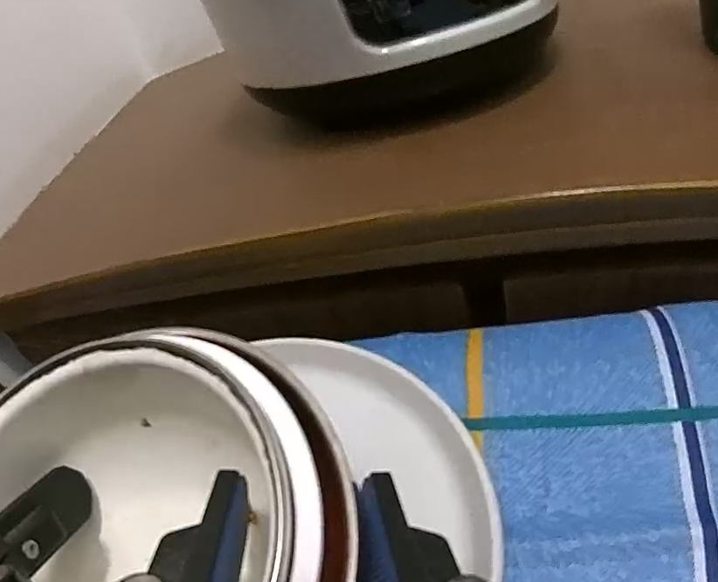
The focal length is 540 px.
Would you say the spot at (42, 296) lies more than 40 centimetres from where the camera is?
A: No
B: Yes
A: No
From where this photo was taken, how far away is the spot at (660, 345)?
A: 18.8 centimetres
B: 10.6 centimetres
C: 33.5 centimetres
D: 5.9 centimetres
A: 18.8 centimetres
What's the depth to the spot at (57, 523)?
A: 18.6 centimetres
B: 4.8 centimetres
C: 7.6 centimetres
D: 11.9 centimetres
D: 11.9 centimetres
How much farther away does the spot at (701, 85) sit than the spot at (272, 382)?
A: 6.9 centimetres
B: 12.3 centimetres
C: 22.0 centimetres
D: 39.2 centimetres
B: 12.3 centimetres
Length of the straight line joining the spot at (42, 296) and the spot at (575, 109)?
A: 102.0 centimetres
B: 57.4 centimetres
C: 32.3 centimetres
C: 32.3 centimetres
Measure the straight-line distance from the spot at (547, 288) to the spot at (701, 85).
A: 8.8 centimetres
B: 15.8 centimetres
B: 15.8 centimetres
